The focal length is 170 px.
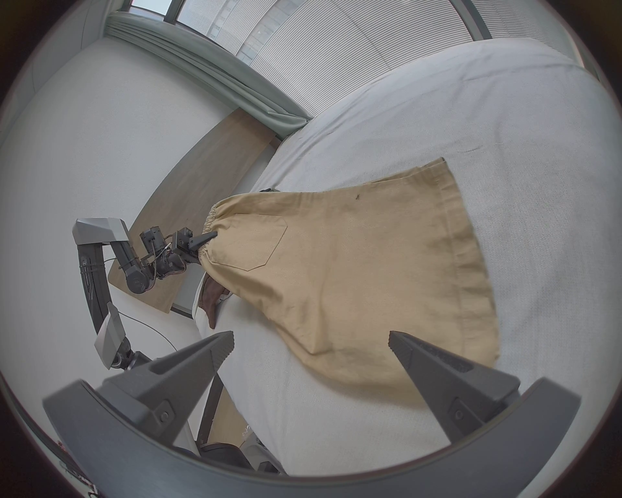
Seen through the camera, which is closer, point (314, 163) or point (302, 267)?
point (302, 267)

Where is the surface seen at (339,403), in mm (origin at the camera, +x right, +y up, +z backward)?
(29, -157, -133)

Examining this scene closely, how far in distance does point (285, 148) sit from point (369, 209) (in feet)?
3.20

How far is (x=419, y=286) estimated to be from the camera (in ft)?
0.47

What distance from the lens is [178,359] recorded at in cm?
4.8

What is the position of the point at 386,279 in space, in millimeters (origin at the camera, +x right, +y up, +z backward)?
(81, -32, -167)

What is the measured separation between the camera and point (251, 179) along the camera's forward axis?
3.724ft

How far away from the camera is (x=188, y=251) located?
0.31 metres

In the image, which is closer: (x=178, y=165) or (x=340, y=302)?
(x=340, y=302)

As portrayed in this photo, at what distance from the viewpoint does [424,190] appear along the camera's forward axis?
0.596 ft

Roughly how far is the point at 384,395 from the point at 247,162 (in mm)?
1331

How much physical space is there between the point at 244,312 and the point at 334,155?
45.4 centimetres

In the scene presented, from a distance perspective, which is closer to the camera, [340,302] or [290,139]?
[340,302]

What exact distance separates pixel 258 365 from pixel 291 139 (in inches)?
49.24

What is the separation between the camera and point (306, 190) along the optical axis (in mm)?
425

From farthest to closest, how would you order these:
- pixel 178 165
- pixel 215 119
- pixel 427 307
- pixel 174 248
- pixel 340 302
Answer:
pixel 215 119 > pixel 178 165 > pixel 174 248 > pixel 340 302 > pixel 427 307

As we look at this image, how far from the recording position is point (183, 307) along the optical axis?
2.564 feet

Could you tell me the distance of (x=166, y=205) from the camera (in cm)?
74.0

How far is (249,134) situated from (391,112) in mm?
1152

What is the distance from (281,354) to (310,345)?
72 mm

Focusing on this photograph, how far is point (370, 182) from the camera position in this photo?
0.829ft

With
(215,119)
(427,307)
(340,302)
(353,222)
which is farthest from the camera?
(215,119)

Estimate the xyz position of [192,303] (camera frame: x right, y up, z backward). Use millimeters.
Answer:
(-678, -311, -822)
